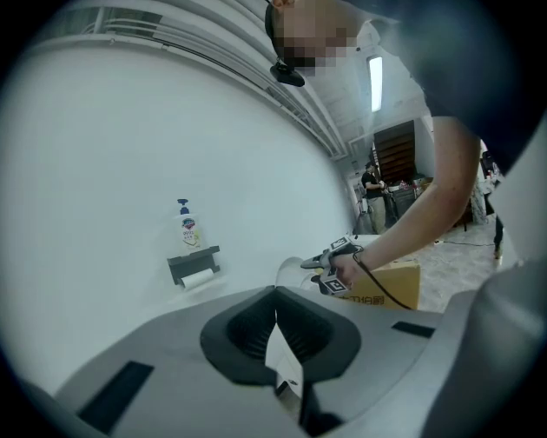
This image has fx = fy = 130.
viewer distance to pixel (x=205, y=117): 24.0 inches
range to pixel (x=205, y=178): 22.0 inches
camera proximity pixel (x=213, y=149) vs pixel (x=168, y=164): pixel (x=168, y=164)
